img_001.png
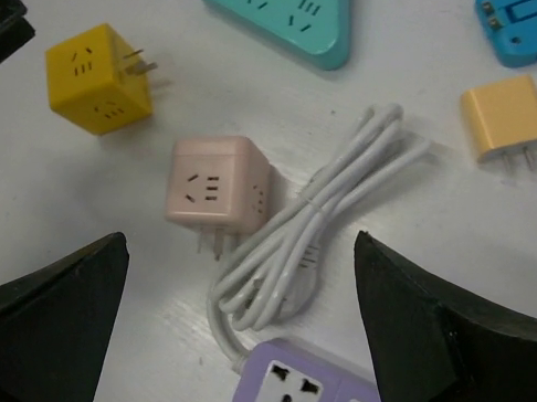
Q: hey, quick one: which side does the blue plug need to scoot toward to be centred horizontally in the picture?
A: left
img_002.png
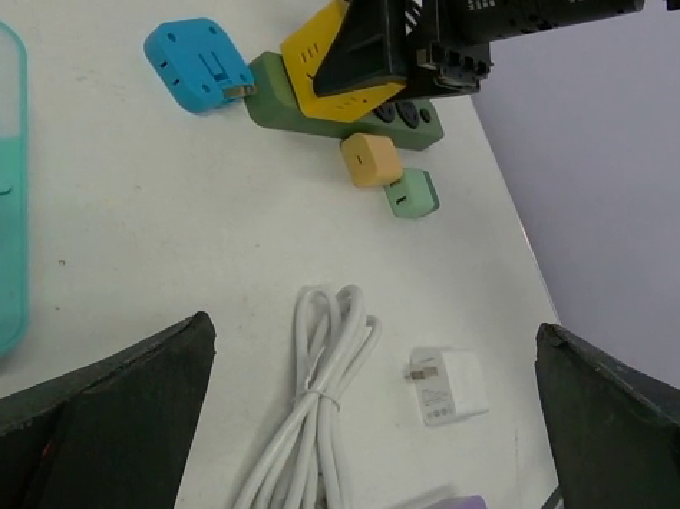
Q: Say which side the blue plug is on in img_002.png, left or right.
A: left
